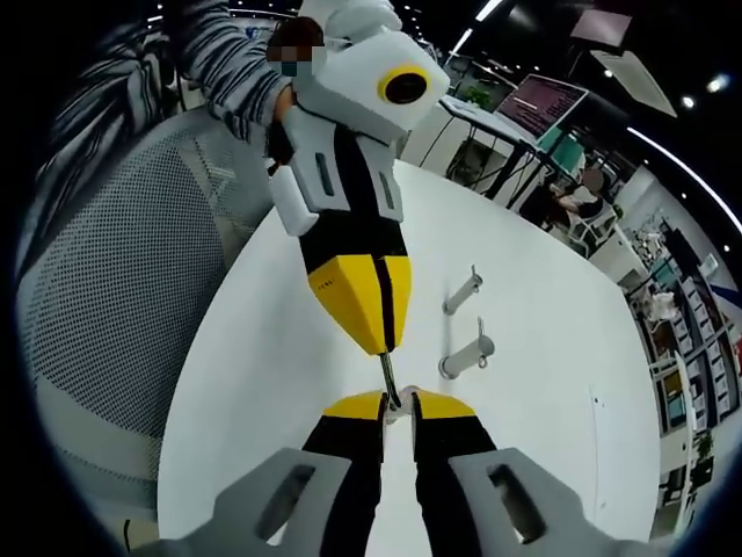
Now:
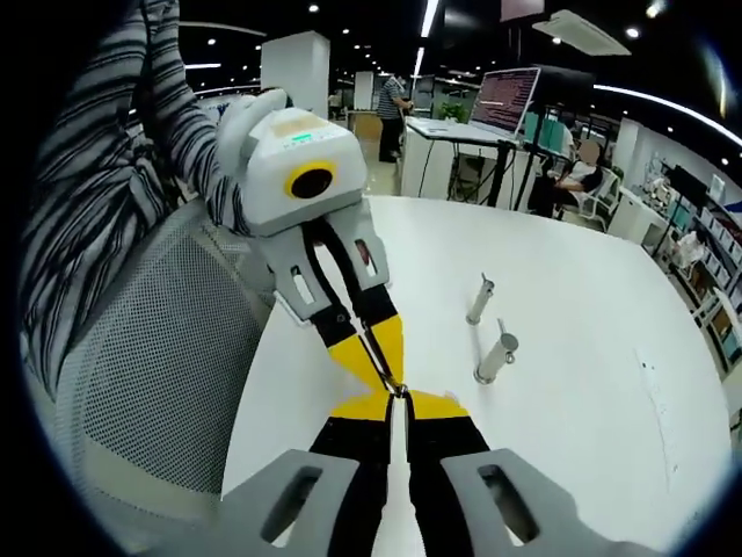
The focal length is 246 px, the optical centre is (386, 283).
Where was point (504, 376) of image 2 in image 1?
[468, 376]
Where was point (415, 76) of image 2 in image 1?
[453, 52]
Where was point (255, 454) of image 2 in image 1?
[200, 408]
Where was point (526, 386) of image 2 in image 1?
[487, 391]
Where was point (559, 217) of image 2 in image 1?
[547, 230]
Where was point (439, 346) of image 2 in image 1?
[411, 328]
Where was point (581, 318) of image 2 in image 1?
[551, 338]
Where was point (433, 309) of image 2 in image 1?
hidden
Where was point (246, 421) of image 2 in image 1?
[194, 369]
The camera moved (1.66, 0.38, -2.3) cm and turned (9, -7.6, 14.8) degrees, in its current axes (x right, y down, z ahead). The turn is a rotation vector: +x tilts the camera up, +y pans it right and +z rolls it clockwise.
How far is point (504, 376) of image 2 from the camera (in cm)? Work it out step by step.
Match in image 1: (468, 376)
Lens distortion: too large to triangulate
Depth ~ 23.8 cm
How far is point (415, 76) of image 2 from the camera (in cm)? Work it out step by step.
Match in image 1: (453, 52)
Lens distortion: too large to triangulate
Depth ~ 305.0 cm
